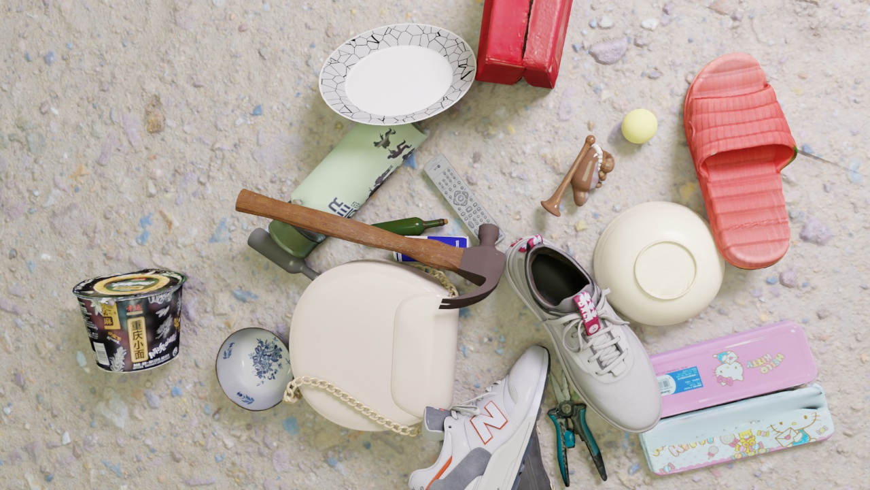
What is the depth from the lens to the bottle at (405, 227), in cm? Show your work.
Edge pixels: (372, 224), (446, 224)
True span across the view ≈ 9.6 cm
Span in the image = 446 - 372 = 74 px
Focal length ≈ 620 px
Depth = focal length × true span / span in the image = 620 × 9.6 / 74 = 80.4 cm
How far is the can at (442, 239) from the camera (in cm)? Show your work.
Edge pixels: (392, 256), (468, 241)
True span across the view ≈ 9.8 cm
Span in the image = √((468 - 392)² + (256 - 241)²) = 77 px
Depth = focal length × true span / span in the image = 620 × 9.8 / 77 = 78.9 cm
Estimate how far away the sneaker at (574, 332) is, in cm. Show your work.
Edge pixels: (527, 237), (646, 431)
True span across the view ≈ 25.5 cm
Span in the image = √((646 - 527)² + (431 - 237)²) = 228 px
Depth = focal length × true span / span in the image = 620 × 25.5 / 228 = 69.3 cm
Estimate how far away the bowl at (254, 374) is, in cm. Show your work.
Edge pixels: (254, 327), (254, 410)
True span across the view ≈ 11.4 cm
Span in the image = 410 - 327 = 83 px
Depth = focal length × true span / span in the image = 620 × 11.4 / 83 = 85.2 cm
